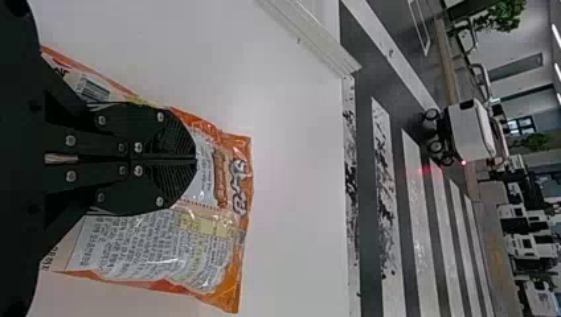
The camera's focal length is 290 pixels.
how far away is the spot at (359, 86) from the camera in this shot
Roughly 8.6 feet
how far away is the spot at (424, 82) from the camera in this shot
Roughly 15.3 feet
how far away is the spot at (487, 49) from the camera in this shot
Roughly 35.1 feet
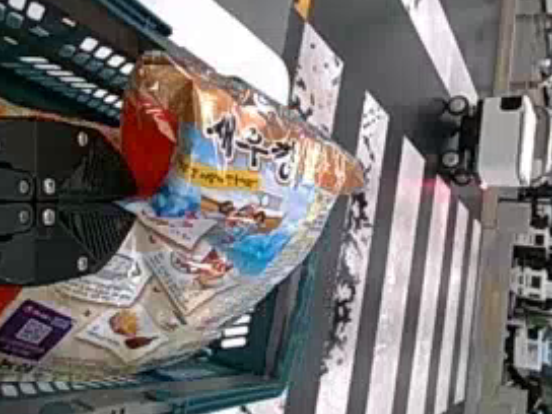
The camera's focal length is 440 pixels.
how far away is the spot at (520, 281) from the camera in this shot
Roughly 25.7 feet
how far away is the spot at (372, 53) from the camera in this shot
Roughly 8.7 feet
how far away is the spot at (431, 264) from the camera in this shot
Roughly 12.9 feet
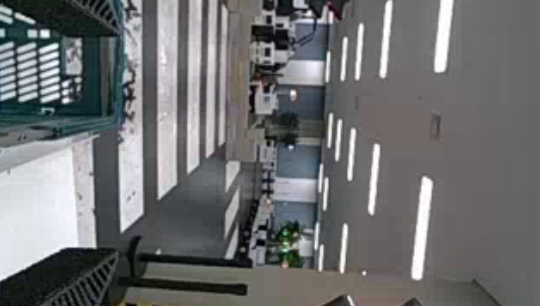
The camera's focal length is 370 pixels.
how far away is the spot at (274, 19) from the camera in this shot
Roughly 29.1 feet
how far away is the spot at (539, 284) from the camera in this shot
Roughly 7.8 feet
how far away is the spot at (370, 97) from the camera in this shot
Roughly 23.6 feet
